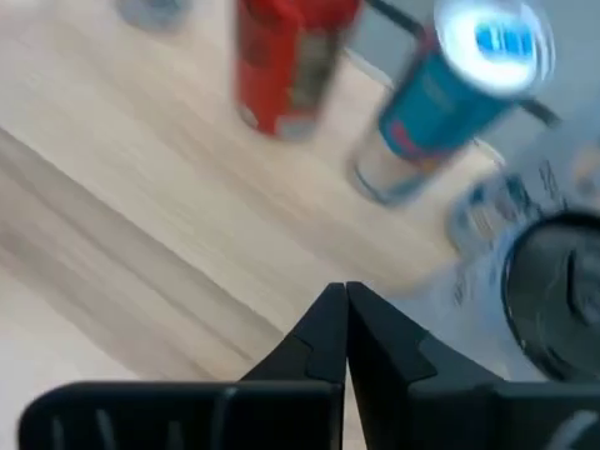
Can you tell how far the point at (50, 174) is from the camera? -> ~12.0 in.
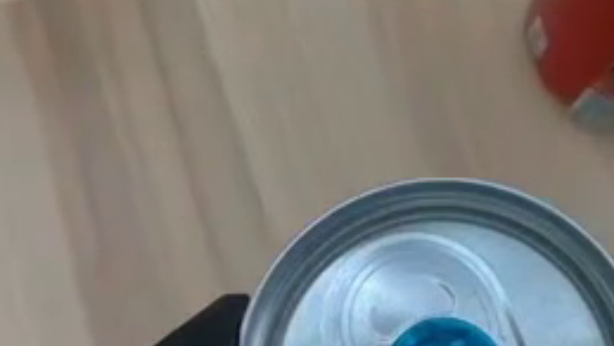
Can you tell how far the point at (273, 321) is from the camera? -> ~3.7 in.
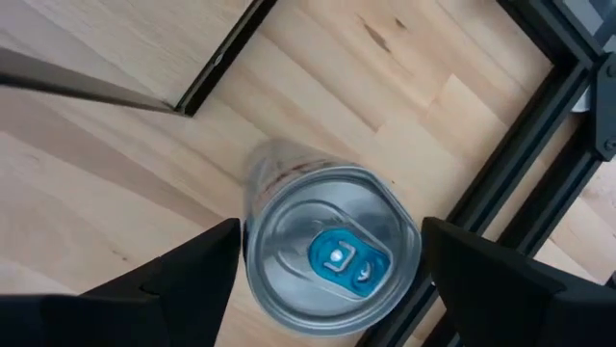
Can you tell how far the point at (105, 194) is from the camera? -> ~7.8 in.
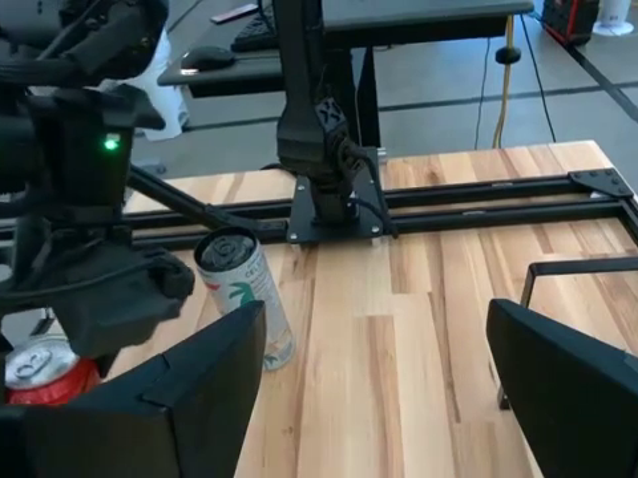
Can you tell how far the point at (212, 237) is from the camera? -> ~15.4 in.
